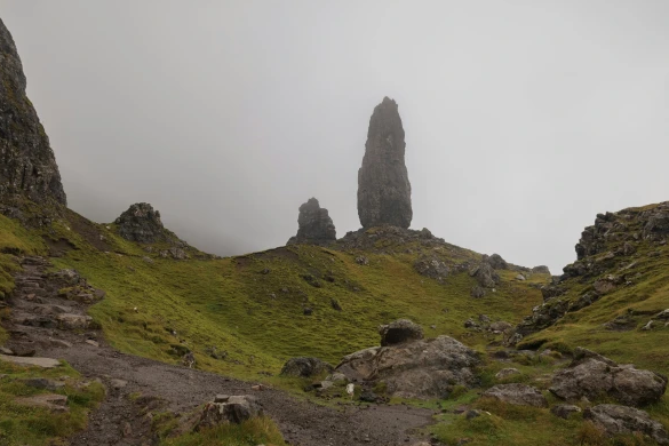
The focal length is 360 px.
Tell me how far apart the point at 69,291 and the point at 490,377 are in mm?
48627

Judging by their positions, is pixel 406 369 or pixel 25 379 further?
pixel 406 369

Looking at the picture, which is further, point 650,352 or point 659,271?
point 659,271

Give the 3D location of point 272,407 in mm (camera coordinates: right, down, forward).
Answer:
(-4358, 12690, 24148)

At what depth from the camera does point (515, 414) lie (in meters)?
22.5

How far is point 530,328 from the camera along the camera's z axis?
54.3m

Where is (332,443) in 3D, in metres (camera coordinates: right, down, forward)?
(-0.23, 11.94, 19.27)

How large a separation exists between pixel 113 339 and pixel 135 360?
6826mm

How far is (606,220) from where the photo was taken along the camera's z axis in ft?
244

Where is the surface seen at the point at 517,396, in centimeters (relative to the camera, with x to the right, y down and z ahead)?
(1195, 1154, 2471)

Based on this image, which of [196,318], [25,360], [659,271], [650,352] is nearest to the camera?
[25,360]

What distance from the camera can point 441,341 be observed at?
127ft

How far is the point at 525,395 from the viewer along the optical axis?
24.6 m

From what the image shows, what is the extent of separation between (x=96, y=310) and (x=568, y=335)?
52159 millimetres

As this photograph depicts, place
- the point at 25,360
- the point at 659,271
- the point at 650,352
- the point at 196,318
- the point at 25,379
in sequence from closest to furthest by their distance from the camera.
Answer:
the point at 25,379 < the point at 25,360 < the point at 650,352 < the point at 659,271 < the point at 196,318

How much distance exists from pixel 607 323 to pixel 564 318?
11.0m

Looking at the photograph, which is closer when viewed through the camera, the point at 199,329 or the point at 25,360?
the point at 25,360

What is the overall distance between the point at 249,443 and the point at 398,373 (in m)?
23.8

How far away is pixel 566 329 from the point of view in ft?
141

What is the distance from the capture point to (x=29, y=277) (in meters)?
43.2

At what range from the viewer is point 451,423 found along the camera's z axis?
22789 mm

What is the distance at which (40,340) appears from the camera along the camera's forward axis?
2749 cm

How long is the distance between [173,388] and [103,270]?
60610mm
